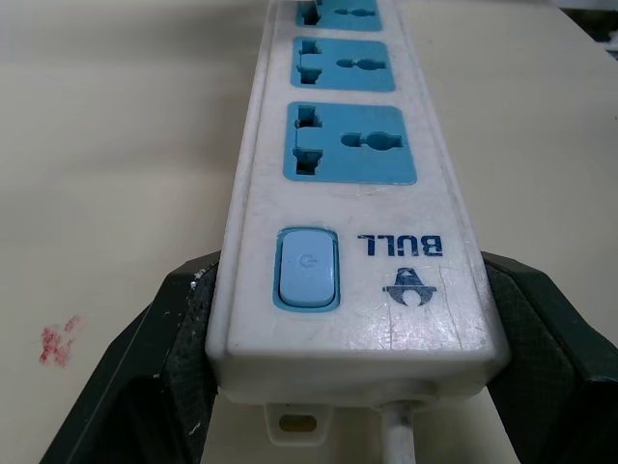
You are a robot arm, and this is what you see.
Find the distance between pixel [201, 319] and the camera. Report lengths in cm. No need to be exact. 7 cm
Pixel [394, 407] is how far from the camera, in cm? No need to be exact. 8 cm
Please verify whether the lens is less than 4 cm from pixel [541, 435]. no
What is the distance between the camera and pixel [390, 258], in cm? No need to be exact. 8 cm
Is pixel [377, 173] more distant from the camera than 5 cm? yes
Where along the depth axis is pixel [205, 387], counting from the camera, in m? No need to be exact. 0.07 m
